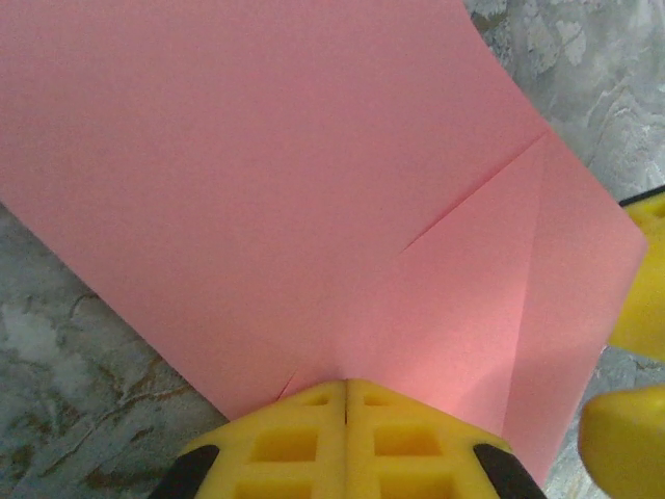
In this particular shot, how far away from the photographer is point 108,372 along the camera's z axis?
67mm

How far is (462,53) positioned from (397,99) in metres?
0.02

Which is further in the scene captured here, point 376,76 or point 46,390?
point 376,76

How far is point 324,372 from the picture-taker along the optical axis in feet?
0.29

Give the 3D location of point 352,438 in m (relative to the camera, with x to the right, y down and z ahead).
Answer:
(0.002, 0.030, 0.065)

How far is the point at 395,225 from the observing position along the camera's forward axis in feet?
0.31

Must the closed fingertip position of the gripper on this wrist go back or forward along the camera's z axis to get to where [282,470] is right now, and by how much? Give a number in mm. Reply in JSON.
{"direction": "back", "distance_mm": 35}

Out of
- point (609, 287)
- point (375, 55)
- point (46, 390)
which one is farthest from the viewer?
point (609, 287)

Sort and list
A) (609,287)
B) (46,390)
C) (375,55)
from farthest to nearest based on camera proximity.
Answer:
1. (609,287)
2. (375,55)
3. (46,390)

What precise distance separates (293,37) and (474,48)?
0.165 ft

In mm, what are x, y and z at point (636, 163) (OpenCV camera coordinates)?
(117, -34, 158)

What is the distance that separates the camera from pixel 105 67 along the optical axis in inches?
2.33

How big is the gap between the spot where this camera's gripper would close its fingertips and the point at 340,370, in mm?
8

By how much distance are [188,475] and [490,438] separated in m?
0.05

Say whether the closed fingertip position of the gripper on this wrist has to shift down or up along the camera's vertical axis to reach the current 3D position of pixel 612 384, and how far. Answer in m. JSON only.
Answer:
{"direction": "down", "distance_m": 0.025}

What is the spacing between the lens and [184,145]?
67 millimetres

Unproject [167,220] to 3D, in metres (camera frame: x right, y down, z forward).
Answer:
(-0.028, -0.005, 0.067)

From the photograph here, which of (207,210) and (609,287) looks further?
(609,287)

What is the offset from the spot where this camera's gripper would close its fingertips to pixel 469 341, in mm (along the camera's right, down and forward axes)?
(35, -10, 20)

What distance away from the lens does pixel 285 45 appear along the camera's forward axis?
7.3 centimetres

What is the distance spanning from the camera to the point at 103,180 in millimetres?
61

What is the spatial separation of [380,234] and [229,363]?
42mm

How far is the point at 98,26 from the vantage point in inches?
2.28

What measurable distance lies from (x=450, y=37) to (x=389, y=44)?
0.02 metres

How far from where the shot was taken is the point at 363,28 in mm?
82

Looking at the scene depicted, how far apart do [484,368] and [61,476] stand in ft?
0.34

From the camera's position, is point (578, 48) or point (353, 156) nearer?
point (353, 156)
